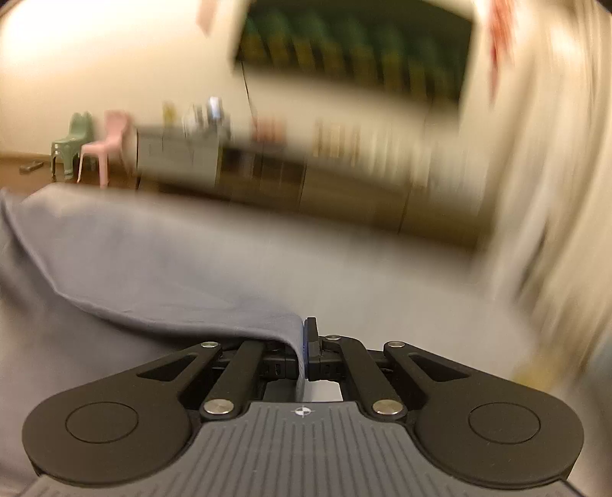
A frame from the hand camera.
Input: Find the distance between pixel (x=204, y=156) and the camera.
Output: Its depth is about 1.44m.
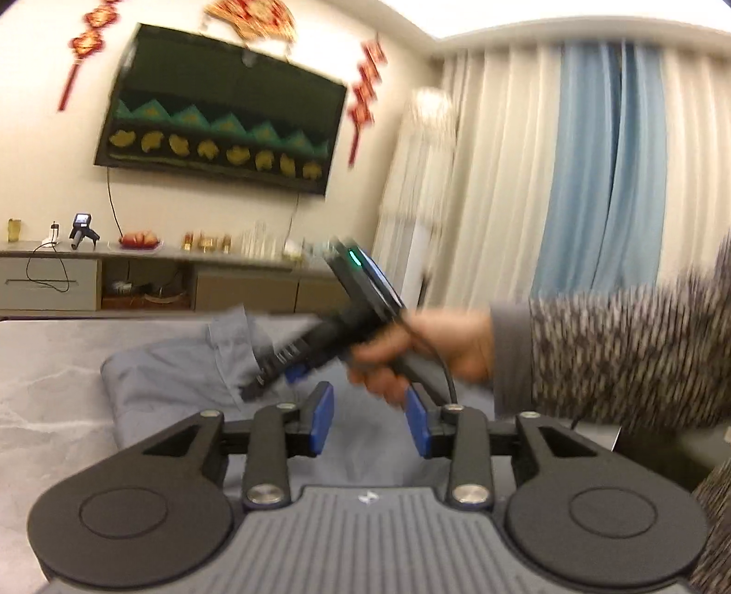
Input: Find the distance between pixel (x=391, y=43) and the camera.
Output: Its depth is about 2.07m.
